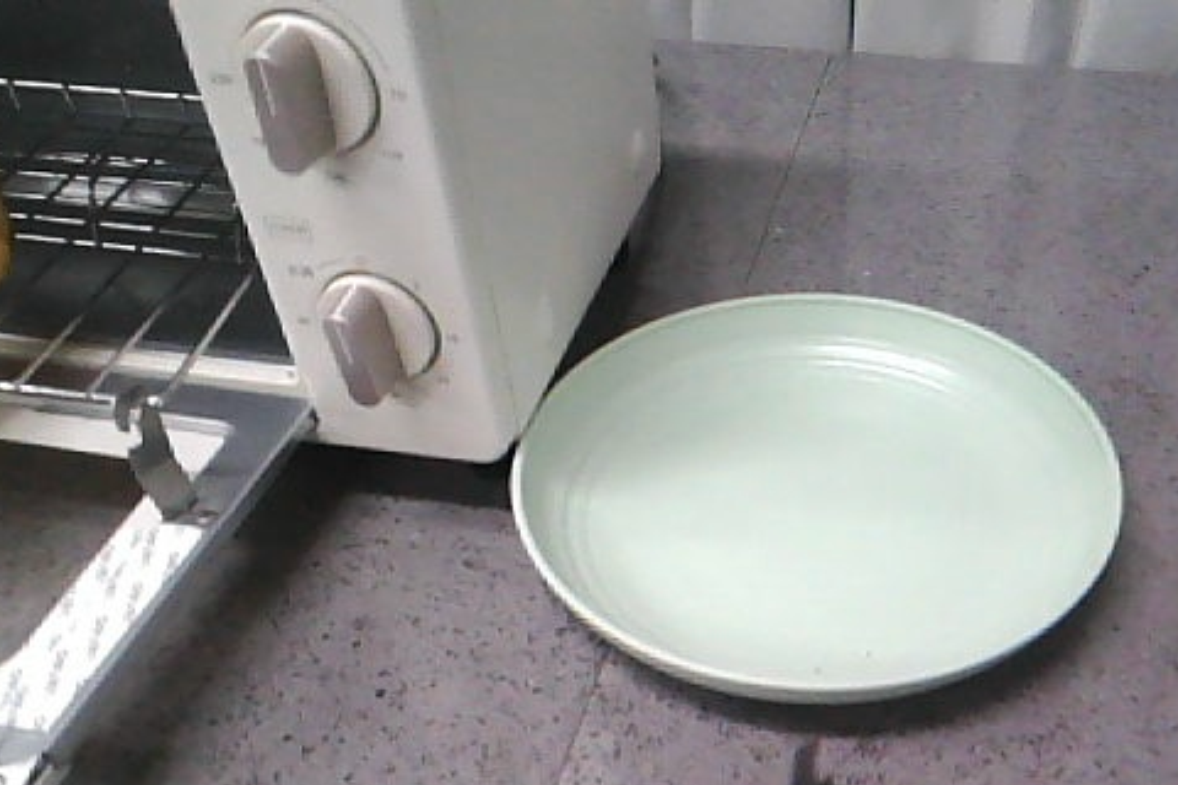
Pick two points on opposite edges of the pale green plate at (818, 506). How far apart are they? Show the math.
Physical size ≈ 19.1 cm
Opposite edges: (511, 499), (1122, 499)
Size in the image = 1122 - 511 = 611 px
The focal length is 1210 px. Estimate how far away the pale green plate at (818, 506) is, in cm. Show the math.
Depth = focal length × physical size / size in the image = 1210 × 19.1 / 611 = 37.8 cm
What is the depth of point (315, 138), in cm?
30.7
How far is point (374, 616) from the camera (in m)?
0.38
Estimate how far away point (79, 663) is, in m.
0.32
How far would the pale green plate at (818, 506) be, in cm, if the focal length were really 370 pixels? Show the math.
Depth = focal length × physical size / size in the image = 370 × 19.1 / 611 = 11.6 cm
